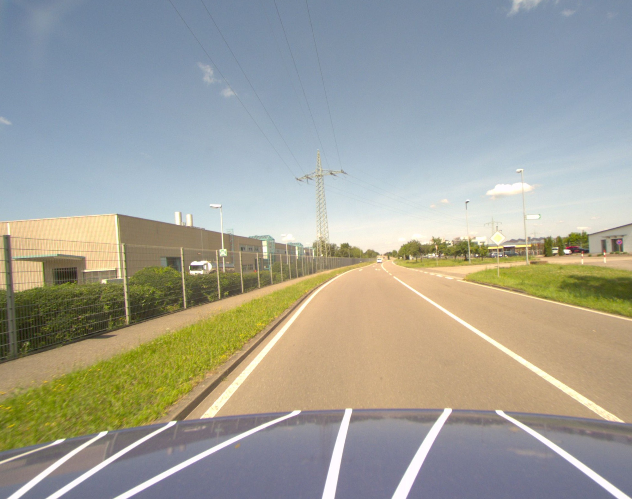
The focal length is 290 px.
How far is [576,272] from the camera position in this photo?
14.3 meters

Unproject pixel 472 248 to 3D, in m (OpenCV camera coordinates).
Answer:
(24.58, -0.12, 43.18)

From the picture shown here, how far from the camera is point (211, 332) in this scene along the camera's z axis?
6.76 metres

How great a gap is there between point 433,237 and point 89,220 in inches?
2698

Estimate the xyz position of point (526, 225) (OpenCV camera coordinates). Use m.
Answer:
(17.12, -1.97, 22.07)

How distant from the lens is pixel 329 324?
7.54 metres

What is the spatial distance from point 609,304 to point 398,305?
613 cm

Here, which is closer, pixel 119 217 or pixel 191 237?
pixel 119 217

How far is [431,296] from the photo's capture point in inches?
456

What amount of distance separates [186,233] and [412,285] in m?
50.3

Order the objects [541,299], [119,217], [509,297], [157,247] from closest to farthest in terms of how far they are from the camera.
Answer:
[541,299] → [509,297] → [119,217] → [157,247]

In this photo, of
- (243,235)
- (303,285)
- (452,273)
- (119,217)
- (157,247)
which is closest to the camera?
(303,285)

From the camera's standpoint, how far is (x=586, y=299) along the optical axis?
26.6 ft

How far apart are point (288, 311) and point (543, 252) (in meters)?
64.2

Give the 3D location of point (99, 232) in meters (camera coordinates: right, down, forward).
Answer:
(-28.46, -2.07, 43.09)

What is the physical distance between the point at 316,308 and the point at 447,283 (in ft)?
34.7

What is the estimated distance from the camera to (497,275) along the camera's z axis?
18588 mm

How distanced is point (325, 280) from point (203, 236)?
4744 cm

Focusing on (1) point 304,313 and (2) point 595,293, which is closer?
(1) point 304,313

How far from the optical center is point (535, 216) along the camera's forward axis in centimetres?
2207

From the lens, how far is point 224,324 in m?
7.74

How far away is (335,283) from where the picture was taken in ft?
66.6

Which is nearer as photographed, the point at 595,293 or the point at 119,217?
the point at 595,293
